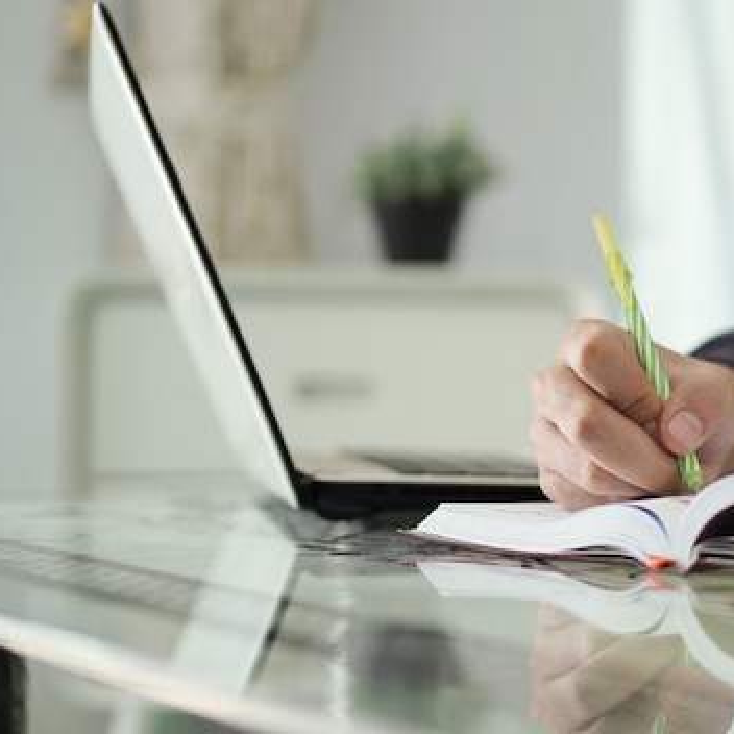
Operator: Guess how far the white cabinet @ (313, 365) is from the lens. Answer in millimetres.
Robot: 2368 millimetres from the camera.
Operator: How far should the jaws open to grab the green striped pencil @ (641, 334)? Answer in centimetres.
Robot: Just about 0.8 centimetres.
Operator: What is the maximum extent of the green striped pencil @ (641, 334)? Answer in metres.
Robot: Maybe 0.147 metres.
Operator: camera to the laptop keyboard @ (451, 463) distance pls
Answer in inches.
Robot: Approximately 60.8 inches.
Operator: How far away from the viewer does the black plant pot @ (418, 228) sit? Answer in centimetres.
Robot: It's roughly 249.1 centimetres from the lens.
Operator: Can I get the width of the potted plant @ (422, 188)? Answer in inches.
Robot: It measures about 5.8 inches.
